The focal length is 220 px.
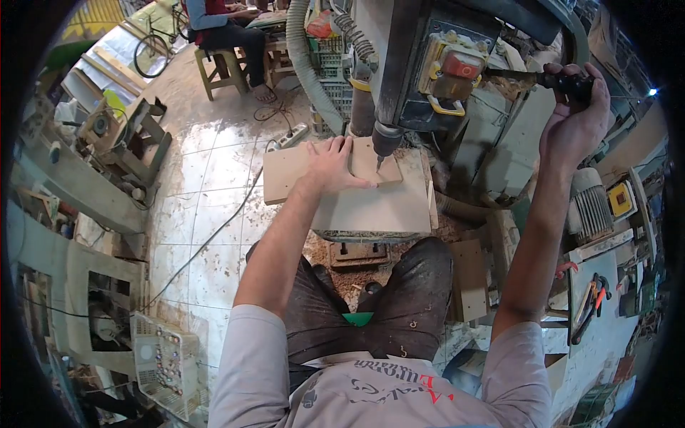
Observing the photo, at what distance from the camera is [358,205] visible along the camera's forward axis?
0.454 m

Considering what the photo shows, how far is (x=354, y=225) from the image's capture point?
0.442 meters

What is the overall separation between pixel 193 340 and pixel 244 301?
0.781 m

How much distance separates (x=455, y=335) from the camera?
0.801 m

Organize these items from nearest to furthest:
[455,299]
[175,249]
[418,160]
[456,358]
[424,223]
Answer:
[424,223]
[418,160]
[455,299]
[456,358]
[175,249]

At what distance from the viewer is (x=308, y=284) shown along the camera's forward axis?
19.81 inches

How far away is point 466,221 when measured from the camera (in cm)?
90.2

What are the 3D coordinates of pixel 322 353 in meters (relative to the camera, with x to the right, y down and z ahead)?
(-0.047, 0.289, 0.408)

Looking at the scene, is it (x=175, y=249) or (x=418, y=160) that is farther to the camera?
(x=175, y=249)

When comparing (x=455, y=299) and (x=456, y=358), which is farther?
(x=456, y=358)

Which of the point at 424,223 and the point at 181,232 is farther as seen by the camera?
the point at 181,232

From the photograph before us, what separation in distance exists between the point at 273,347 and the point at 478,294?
0.727m

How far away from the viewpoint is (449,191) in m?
1.050

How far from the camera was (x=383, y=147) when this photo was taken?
0.346 meters

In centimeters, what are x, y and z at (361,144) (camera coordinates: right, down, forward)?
(4.0, -16.9, 47.6)

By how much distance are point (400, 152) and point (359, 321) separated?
43.9 centimetres

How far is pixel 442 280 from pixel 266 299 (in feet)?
1.398

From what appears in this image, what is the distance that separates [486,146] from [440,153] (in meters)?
0.252

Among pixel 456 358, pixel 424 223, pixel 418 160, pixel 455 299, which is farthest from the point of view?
pixel 456 358

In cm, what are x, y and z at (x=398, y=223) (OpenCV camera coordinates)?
(11.1, 0.9, 43.7)

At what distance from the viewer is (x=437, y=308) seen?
465 mm

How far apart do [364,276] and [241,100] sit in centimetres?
138.1

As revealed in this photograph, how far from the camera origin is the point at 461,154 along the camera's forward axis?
3.039ft
